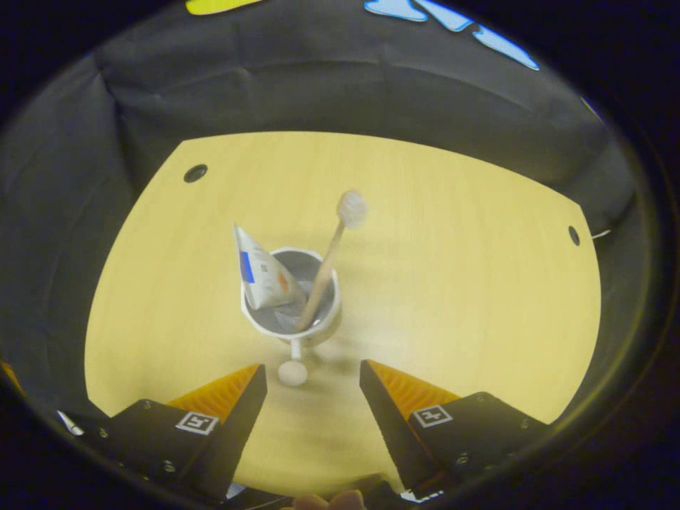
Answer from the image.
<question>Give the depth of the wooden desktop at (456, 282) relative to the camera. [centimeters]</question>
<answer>30.0 centimeters, roughly.</answer>
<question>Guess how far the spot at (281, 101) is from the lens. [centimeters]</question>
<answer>About 40.4 centimeters.</answer>
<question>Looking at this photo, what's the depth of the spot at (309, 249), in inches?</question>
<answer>The spot at (309, 249) sits about 12.5 inches away.</answer>
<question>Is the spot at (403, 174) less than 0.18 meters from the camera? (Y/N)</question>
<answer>N.</answer>
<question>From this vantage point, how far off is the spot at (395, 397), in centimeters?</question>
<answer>Around 9.3 centimeters.</answer>
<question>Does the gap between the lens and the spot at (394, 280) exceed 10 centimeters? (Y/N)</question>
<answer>Y.</answer>
